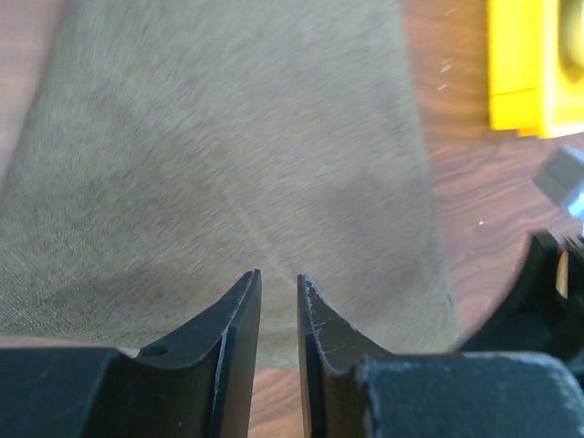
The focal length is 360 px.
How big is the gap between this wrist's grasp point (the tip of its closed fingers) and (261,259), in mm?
90

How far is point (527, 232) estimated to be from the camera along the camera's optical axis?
0.494 meters

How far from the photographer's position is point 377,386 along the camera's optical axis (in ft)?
0.103

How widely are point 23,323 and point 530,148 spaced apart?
55.8cm

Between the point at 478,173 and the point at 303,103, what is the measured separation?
25.3cm

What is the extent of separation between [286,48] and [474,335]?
23.3 centimetres

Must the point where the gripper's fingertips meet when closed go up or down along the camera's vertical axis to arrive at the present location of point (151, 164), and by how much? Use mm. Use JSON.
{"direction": "up", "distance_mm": 55}

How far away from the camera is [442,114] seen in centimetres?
34.5

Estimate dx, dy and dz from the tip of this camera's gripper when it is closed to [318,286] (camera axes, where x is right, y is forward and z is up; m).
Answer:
(0.024, 0.121, -0.025)

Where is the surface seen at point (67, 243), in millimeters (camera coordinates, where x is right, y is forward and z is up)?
(-112, 171, -10)

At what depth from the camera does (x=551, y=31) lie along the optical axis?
1.088 feet

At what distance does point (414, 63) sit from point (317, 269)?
7.99 inches

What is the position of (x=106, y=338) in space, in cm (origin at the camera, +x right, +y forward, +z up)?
(-10.1, 18.6, -6.2)

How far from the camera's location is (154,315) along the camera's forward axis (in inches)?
7.84

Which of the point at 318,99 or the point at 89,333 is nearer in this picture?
the point at 89,333

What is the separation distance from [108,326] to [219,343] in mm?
139

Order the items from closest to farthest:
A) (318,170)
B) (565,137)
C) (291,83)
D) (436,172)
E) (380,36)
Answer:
(291,83), (318,170), (380,36), (436,172), (565,137)

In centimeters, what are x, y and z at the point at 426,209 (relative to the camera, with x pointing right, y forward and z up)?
(12.4, 34.3, 1.2)

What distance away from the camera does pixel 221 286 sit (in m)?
0.221

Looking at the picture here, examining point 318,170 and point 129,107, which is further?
point 318,170

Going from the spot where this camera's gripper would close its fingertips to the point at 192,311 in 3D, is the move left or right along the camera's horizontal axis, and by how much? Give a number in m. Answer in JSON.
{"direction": "left", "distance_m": 0.055}

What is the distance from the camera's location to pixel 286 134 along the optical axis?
23.9cm

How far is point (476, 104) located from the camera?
38.0 cm

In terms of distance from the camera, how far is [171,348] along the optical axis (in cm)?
7.3

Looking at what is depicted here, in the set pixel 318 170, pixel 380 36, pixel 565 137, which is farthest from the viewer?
pixel 565 137

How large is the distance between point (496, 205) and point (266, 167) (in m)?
0.330

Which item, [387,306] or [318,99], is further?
[387,306]
